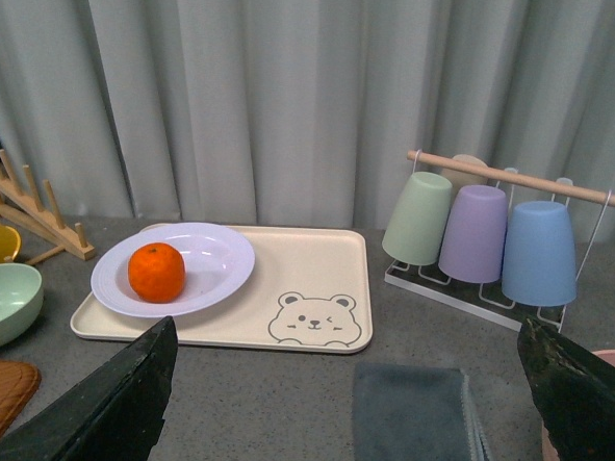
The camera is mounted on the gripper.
Question: Any idea how far the plate seen at column 216, row 262 is from pixel column 503, row 36? Answer in meters. Reply in plain English.
Answer: That's roughly 0.535 m.

Question: Let me know the depth of the orange seen at column 156, row 271. Answer in meters. Reply in plain English.
Answer: Maybe 0.522 m.

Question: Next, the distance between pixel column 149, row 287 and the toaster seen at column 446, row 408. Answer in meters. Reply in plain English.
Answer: I'd need a view that shows the toaster, and this one doesn't.

Question: Checking: how far is the cup rack seen at column 455, row 299 from my camera right now? Answer in meters. Reply in plain English.
Answer: Close to 0.557 m.

Question: Where in the image can you see a grey cloth?
Answer: column 415, row 423

